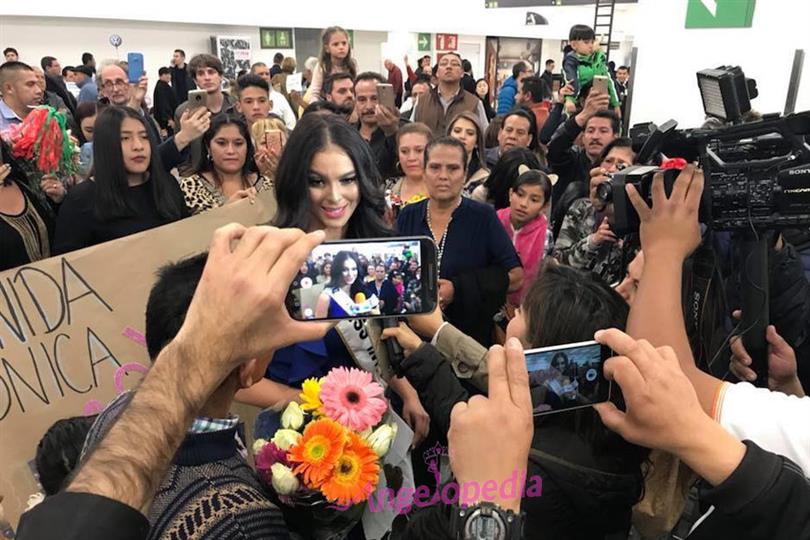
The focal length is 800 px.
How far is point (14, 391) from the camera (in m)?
1.64
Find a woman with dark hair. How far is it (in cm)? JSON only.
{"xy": [342, 213], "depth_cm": 170.0}
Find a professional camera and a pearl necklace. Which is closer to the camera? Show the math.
Professional camera: at (726, 163), depth ≈ 133.2 cm
Pearl necklace: at (443, 234), depth ≈ 218.8 cm
Compare the depths: 133.2 < 218.8
Closer to the camera: professional camera
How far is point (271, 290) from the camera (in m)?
0.91
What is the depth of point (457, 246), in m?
2.15
